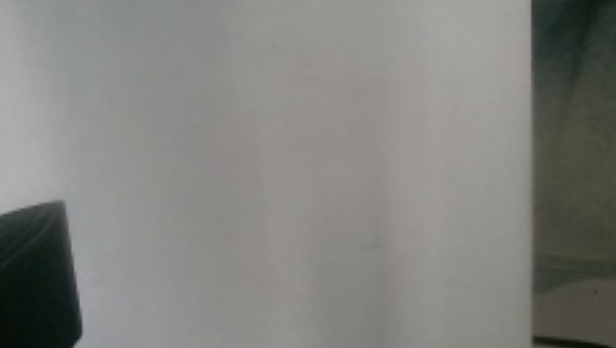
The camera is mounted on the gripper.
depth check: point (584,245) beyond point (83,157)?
Yes.
